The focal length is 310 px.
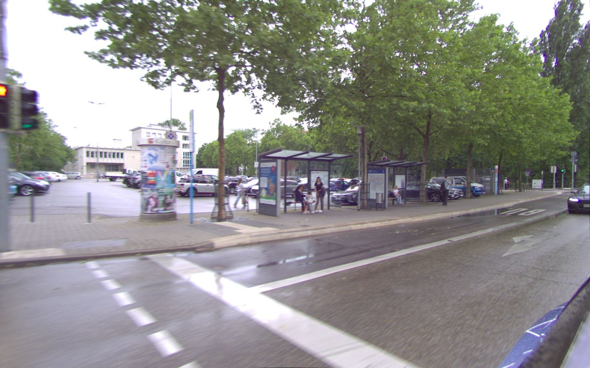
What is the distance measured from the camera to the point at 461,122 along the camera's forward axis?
56.3 feet

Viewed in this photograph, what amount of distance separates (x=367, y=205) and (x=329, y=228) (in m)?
8.01

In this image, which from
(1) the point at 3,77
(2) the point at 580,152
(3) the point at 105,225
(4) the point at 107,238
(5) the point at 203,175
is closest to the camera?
(1) the point at 3,77

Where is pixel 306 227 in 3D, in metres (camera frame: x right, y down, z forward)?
(0.46, 1.36, 9.17)

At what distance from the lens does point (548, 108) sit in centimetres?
2329

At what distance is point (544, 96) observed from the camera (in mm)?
24557

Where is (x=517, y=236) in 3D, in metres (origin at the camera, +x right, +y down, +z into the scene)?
(6.39, 1.53, 8.58)

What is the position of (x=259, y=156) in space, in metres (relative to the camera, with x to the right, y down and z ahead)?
(-1.40, -1.03, 13.57)

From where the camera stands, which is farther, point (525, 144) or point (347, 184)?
point (347, 184)

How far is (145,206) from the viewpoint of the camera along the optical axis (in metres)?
10.8

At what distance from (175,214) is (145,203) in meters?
2.58

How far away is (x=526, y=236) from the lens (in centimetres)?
867

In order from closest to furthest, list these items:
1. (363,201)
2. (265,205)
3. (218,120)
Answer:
(218,120) < (265,205) < (363,201)

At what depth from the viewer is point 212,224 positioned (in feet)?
31.3

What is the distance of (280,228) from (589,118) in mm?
55439

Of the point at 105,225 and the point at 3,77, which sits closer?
the point at 3,77

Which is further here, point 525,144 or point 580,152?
point 580,152

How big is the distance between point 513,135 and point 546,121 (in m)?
9.06

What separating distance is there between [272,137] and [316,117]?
58.0 meters

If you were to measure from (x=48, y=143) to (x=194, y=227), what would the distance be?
5486 cm

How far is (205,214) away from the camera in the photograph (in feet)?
43.9

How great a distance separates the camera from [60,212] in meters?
12.2

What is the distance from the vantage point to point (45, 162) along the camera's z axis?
4967 centimetres
